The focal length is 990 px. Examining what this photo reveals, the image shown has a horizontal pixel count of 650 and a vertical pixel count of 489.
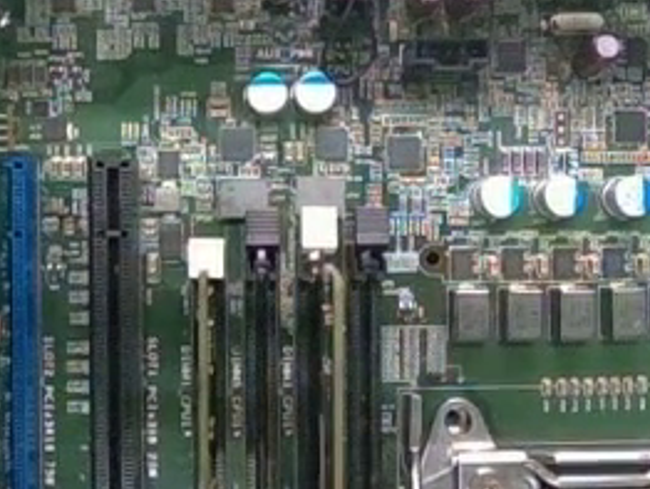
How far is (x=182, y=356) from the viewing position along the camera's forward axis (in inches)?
7.73

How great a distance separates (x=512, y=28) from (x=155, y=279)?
88 mm

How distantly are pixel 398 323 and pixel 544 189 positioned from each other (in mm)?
39

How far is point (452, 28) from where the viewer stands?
7.82 inches

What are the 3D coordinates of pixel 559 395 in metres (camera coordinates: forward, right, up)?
(0.202, 0.047, -0.030)

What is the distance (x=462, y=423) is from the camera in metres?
0.200

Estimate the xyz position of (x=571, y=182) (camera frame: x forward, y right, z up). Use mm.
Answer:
(194, 48, 12)

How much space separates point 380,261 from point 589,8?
0.225ft

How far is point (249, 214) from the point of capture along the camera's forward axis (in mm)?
178

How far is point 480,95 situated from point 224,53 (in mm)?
52

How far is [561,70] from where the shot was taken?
20.1 cm

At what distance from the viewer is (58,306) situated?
19.5 centimetres

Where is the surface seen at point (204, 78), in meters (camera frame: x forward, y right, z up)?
(0.195, -0.024, 0.033)

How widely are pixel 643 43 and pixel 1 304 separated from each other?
136 mm

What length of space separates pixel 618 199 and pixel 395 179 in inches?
1.71

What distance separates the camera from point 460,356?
20.0 centimetres

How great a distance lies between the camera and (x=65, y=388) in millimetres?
195

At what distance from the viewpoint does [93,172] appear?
0.186 metres
